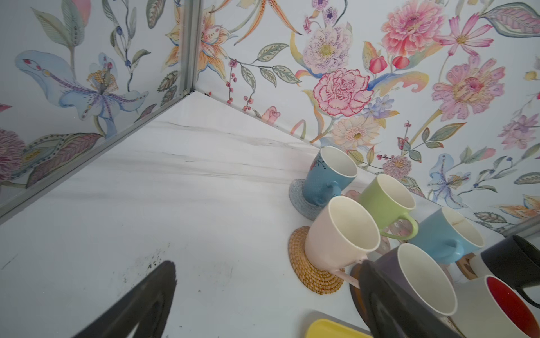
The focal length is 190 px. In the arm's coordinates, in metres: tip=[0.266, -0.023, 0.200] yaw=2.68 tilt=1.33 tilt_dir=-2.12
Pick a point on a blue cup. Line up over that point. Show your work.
Blue cup: pixel (332, 173)
Going straight down, the gripper lands: below the image
Gap right in the image: about 0.161 m
Gap up in the image: about 0.209 m
Image right, in the arm's axes = (cos(yaw), sin(yaw)) = (cos(2.68), sin(2.68)) = (-0.895, 0.445)
Image up, in the arm's axes = (-sin(yaw), cos(yaw)) = (-0.445, -0.895)
Move = gap right * image right + gap up * image up = 0.161 * (-0.895, 0.445) + 0.209 * (-0.445, -0.895) = (-0.237, -0.115) m
Target = tip + move = (0.266, -0.023) + (-0.237, -0.115) = (0.029, -0.138) m
Distance to move = sqrt((-0.237)^2 + (-0.115)^2) = 0.263 m
Lined up to begin with (within 0.02 m)? 0.263 >= 0.02, so no
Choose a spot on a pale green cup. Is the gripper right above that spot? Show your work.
Pale green cup: pixel (387, 200)
Going straight down, the gripper lands: below the image
Gap right in the image: about 0.277 m
Gap up in the image: about 0.187 m
Image right, in the arm's axes = (cos(yaw), sin(yaw)) = (cos(2.68), sin(2.68)) = (-0.895, 0.445)
Image up, in the arm's axes = (-sin(yaw), cos(yaw)) = (-0.445, -0.895)
Move = gap right * image right + gap up * image up = 0.277 * (-0.895, 0.445) + 0.187 * (-0.445, -0.895) = (-0.331, -0.044) m
Target = tip + move = (0.266, -0.023) + (-0.331, -0.044) = (-0.065, -0.067) m
Distance to move = sqrt((-0.331)^2 + (-0.044)^2) = 0.334 m
Lined up (within 0.02 m)? 0.334 >= 0.02, so no
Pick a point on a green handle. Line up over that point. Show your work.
Green handle: pixel (405, 216)
Going straight down, the gripper lands: below the image
Gap right in the image: about 0.312 m
Gap up in the image: about 0.164 m
Image right, in the arm's axes = (cos(yaw), sin(yaw)) = (cos(2.68), sin(2.68)) = (-0.895, 0.445)
Image up, in the arm's axes = (-sin(yaw), cos(yaw)) = (-0.445, -0.895)
Move = gap right * image right + gap up * image up = 0.312 * (-0.895, 0.445) + 0.164 * (-0.445, -0.895) = (-0.352, -0.008) m
Target = tip + move = (0.266, -0.023) + (-0.352, -0.008) = (-0.086, -0.031) m
Distance to move = sqrt((-0.352)^2 + (-0.008)^2) = 0.352 m
Lined up to begin with (within 0.02 m)? 0.352 >= 0.02, so no
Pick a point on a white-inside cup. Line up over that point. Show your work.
White-inside cup: pixel (428, 280)
Going straight down, the gripper lands: below the image
Gap right in the image: about 0.306 m
Gap up in the image: about 0.067 m
Image right, in the arm's axes = (cos(yaw), sin(yaw)) = (cos(2.68), sin(2.68)) = (-0.895, 0.445)
Image up, in the arm's axes = (-sin(yaw), cos(yaw)) = (-0.445, -0.895)
Move = gap right * image right + gap up * image up = 0.306 * (-0.895, 0.445) + 0.067 * (-0.445, -0.895) = (-0.304, 0.076) m
Target = tip + move = (0.266, -0.023) + (-0.304, 0.076) = (-0.038, 0.053) m
Distance to move = sqrt((-0.304)^2 + 0.076^2) = 0.313 m
Lined up to begin with (within 0.02 m)? 0.313 >= 0.02, so no
